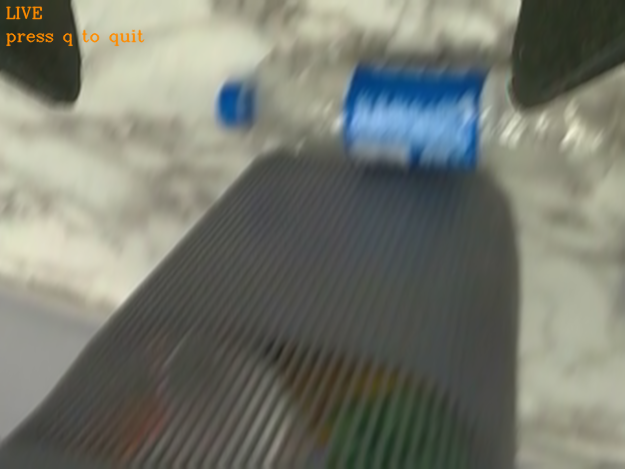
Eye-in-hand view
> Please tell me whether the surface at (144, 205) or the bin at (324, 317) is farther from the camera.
the surface at (144, 205)
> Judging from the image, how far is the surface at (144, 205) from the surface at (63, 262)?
approx. 136 millimetres
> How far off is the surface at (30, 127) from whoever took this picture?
approx. 577 millimetres
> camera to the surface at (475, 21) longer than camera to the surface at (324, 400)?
yes
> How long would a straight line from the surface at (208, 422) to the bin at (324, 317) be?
approx. 78 millimetres
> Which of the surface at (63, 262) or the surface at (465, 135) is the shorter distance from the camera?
the surface at (465, 135)
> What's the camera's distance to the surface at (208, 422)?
approx. 291 millimetres
